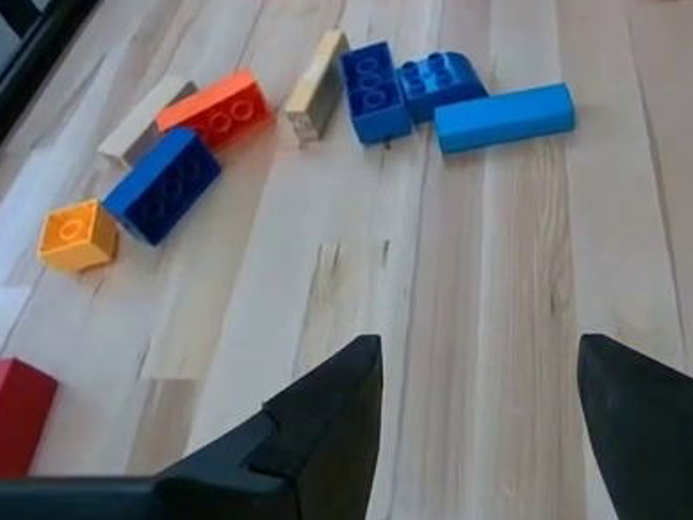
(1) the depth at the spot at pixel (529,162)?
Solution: Approx. 11.9 inches.
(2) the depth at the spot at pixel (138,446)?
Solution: Approx. 11.0 inches.
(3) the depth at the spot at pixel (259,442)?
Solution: Approx. 2.6 inches.
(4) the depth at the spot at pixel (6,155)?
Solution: Approx. 17.7 inches.
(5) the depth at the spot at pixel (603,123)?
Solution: Approx. 12.0 inches.
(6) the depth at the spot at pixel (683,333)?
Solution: Approx. 9.0 inches.
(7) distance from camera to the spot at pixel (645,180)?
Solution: Approx. 10.8 inches.
